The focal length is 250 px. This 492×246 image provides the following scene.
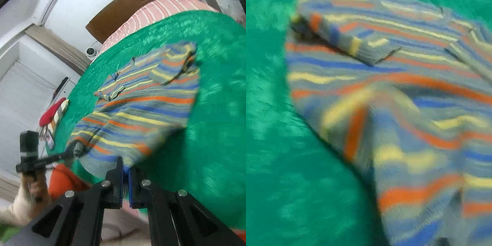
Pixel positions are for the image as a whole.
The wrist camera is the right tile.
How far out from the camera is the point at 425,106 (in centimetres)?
26.7

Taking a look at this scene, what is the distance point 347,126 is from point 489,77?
0.267m

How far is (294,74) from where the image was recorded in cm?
25.8

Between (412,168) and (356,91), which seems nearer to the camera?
(412,168)

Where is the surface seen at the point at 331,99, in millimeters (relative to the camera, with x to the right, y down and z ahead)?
(-35, -23, 226)

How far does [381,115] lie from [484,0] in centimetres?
71.0

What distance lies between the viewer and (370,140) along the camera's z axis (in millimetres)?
181

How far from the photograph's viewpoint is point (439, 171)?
0.588ft

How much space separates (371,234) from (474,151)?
125 mm

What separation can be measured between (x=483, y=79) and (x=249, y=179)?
0.341 m

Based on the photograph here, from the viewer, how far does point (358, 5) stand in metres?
0.409

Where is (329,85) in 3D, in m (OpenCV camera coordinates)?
(-0.040, -0.039, 0.250)

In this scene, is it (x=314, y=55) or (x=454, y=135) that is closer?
(x=454, y=135)

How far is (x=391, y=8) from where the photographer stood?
432 millimetres

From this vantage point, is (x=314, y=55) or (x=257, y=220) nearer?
(x=257, y=220)

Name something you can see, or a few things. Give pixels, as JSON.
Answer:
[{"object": "striped sweater", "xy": [413, 109]}]

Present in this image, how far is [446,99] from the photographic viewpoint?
11.26 inches

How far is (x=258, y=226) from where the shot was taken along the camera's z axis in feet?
0.536
